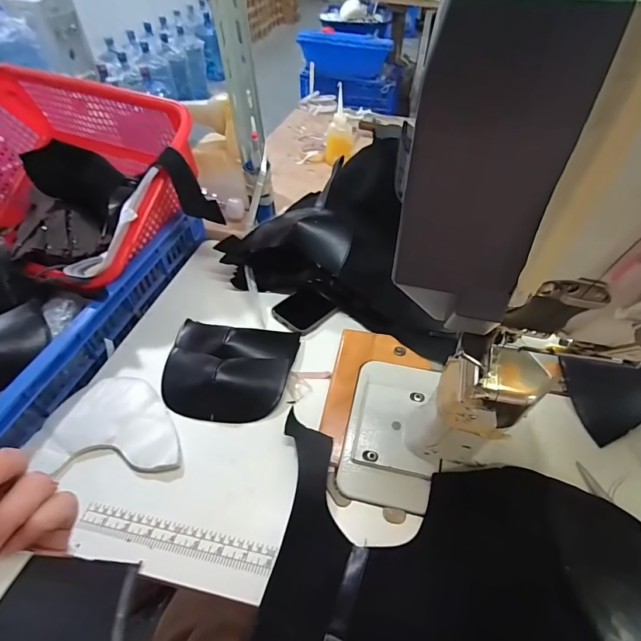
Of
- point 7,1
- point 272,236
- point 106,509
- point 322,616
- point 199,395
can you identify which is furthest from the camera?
point 7,1

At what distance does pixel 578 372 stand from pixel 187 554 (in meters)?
0.504

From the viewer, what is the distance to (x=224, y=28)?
0.525m

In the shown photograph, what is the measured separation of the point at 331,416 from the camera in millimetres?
465

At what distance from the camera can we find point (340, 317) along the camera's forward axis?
59.4 centimetres

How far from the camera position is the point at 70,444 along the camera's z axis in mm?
439

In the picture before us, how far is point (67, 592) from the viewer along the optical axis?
23.9 cm

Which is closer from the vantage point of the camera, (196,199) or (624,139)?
(624,139)

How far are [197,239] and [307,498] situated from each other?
54.7cm

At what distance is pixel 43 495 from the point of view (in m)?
0.230

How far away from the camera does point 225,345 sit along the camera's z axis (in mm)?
508

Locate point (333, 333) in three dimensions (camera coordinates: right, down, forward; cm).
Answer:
(2.2, 2.2, 57.3)

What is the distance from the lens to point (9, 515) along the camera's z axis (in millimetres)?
212

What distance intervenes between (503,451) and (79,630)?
0.405 meters

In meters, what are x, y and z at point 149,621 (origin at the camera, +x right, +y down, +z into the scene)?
(-0.242, 0.430, 0.532)

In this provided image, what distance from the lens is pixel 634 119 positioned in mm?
109

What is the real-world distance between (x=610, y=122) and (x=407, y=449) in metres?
0.375

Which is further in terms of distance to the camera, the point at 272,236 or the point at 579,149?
the point at 272,236

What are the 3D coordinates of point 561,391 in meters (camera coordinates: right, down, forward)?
(0.308, 0.092, 0.460)

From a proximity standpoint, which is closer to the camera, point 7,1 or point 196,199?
point 196,199

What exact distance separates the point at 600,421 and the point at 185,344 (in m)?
0.529

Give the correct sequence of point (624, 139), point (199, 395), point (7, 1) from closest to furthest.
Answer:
1. point (624, 139)
2. point (199, 395)
3. point (7, 1)

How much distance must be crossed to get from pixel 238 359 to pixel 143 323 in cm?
19.2
